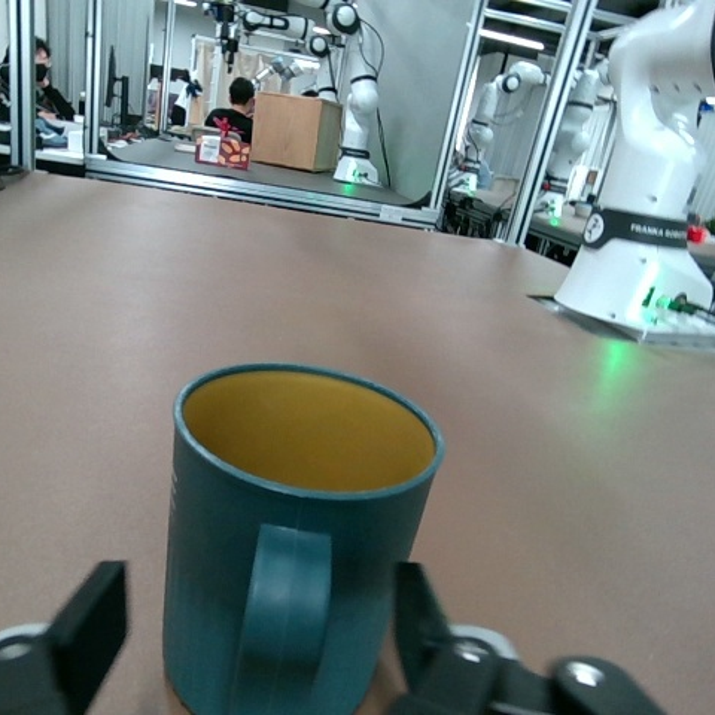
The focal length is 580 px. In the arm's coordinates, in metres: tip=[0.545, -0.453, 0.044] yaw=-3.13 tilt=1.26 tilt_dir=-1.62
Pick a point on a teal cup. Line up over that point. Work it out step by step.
Teal cup: pixel (304, 465)
Spot straight below the gripper: (241, 708)
Gap right in the image ≈ 0.012 m
Gap up in the image ≈ 0.049 m
Image right, in the arm's axes = (cos(yaw), sin(yaw)) = (cos(-3.13), sin(-3.13)) = (-1.000, -0.012)
Image up, in the arm's axes = (-sin(yaw), cos(yaw)) = (0.012, -1.000)
Move = gap right × image right + gap up × image up = 0.012 × (-1.000, -0.012) + 0.049 × (0.012, -1.000) = (-0.011, -0.049) m
Goal = tip + move = (0.545, -0.453) + (-0.011, -0.049) = (0.534, -0.502) m
Length of the move = √((-0.011)² + (-0.049)²) = 0.050 m
Lined up to begin with (within 0.02 m)? 0.050 ≥ 0.02, so no
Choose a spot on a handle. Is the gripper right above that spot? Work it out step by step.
Handle: pixel (288, 592)
Spot straight below the gripper: (241, 708)
Gap right in the image ≈ 0.005 m
Gap up in the image ≈ -0.028 m (measured in the arm's xy plane; from this camera angle, the point appears above the landing spot)
Image right, in the arm's axes = (cos(yaw), sin(yaw)) = (cos(-3.13), sin(-3.13)) = (-1.000, -0.012)
Image up, in the arm's axes = (-sin(yaw), cos(yaw)) = (0.012, -1.000)
Move = gap right × image right + gap up × image up = 0.005 × (-1.000, -0.012) + (-0.028) × (0.012, -1.000) = (-0.005, 0.028) m
Goal = tip + move = (0.545, -0.453) + (-0.005, 0.028) = (0.540, -0.425) m
Length of the move = √((-0.005)² + 0.028²) = 0.028 m
Lined up (within 0.02 m)? 0.028 ≥ 0.02, so no
